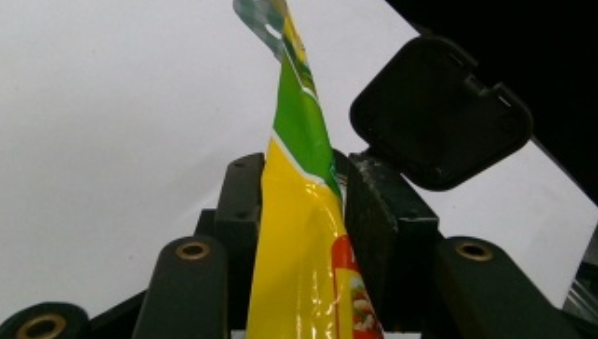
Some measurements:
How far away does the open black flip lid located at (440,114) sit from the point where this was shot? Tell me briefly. Measured from the camera, the open black flip lid located at (440,114) is 20.7 centimetres away.
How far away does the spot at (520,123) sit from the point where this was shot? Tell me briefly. Measured from the camera, the spot at (520,123) is 19.2 centimetres away.
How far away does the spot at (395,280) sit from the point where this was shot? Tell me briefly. Measured from the camera, the spot at (395,280) is 8.2 centimetres away.
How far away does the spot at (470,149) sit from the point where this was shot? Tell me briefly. Measured from the camera, the spot at (470,149) is 21.1 centimetres away.
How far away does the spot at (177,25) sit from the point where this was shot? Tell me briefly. Measured from the camera, the spot at (177,25) is 33.5 centimetres away.
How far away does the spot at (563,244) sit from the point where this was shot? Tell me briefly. Measured from the camera, the spot at (563,244) is 39.9 centimetres away.
